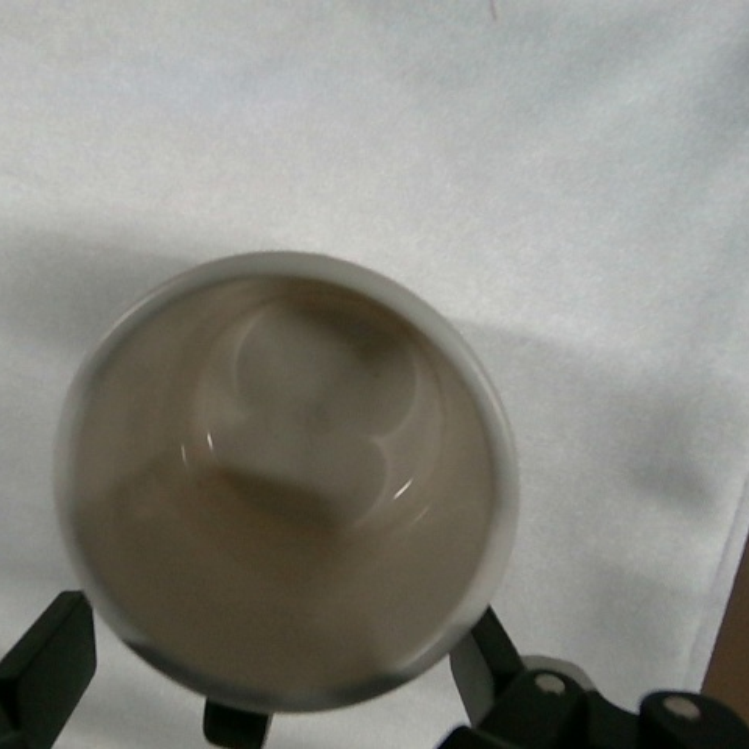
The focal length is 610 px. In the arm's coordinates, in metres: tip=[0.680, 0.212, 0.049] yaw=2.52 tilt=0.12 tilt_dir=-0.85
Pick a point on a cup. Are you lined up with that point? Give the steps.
Cup: pixel (286, 464)
Going straight down, the gripper lands at: (272, 596)
Gap right in the picture ≈ 0.000 m
Gap up in the picture ≈ 0.029 m
Picture right, in the arm's axes = (cos(yaw), sin(yaw)) = (cos(2.52), sin(2.52)) = (-0.813, 0.582)
Picture up, in the arm's axes = (-sin(yaw), cos(yaw)) = (-0.582, -0.813)
Move = gap right * picture right + gap up * picture up = 0.000 * (-0.813, 0.582) + 0.029 * (-0.582, -0.813) = (-0.017, -0.024) m
Target = tip + move = (0.680, 0.212) + (-0.017, -0.024) = (0.663, 0.188) m
Length of the move = sqrt((-0.017)^2 + (-0.024)^2) = 0.029 m
Lined up (within 0.02 m)? 0.029 >= 0.02, so no
